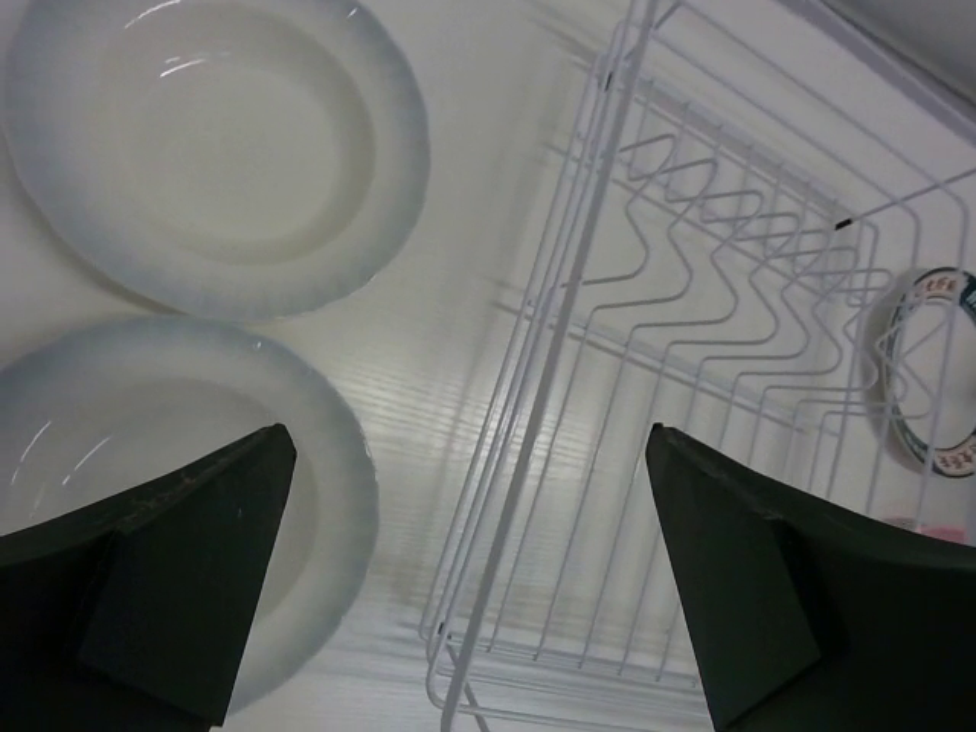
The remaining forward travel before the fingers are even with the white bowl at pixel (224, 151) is nineteen centimetres.
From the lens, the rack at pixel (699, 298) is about forty-two centimetres away.
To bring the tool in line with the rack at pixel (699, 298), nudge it right.
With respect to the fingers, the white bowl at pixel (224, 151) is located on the left.
